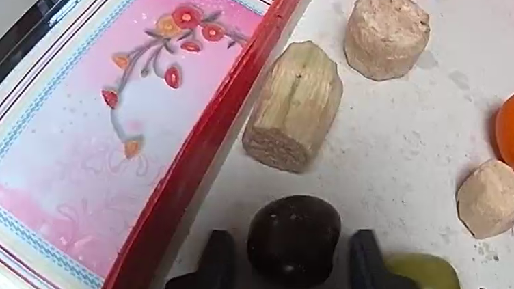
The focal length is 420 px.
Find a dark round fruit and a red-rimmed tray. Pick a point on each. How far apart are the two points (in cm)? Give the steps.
Dark round fruit: pixel (293, 238), depth ≈ 11.2 cm
Red-rimmed tray: pixel (183, 198), depth ≈ 11.8 cm
Offset across the image ≈ 3.3 cm
Depth offset = 11.8 − 11.2 = 0.6 cm
Total distance = √(offset across the image² + depth offset²) = √(3.3² + 0.6²) = 3.4 cm
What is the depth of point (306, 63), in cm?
13.3
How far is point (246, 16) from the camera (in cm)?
17.6
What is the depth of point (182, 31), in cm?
16.2
